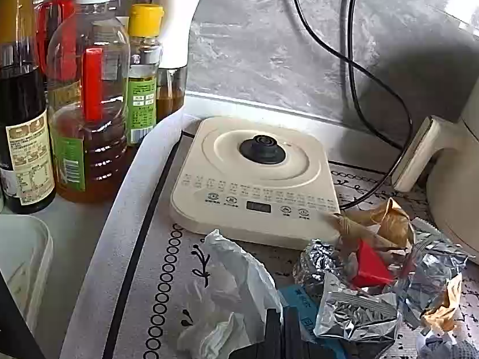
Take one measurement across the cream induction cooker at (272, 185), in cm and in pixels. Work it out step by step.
True span ≈ 17.0 cm
Edge pixels: (181, 169), (335, 196)
Span in pixels = √((335 − 181)² + (196 − 169)²) = 156 px
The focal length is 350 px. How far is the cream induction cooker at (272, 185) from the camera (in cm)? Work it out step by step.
Depth = focal length × true span ÷ span in pixels = 350 × 17.0 ÷ 156 = 38.1 cm
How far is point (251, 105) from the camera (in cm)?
47.7
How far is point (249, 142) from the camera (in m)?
0.43
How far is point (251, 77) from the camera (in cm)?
45.5
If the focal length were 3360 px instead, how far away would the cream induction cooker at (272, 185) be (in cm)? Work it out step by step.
Depth = focal length × true span ÷ span in pixels = 3360 × 17.0 ÷ 156 = 366.2 cm
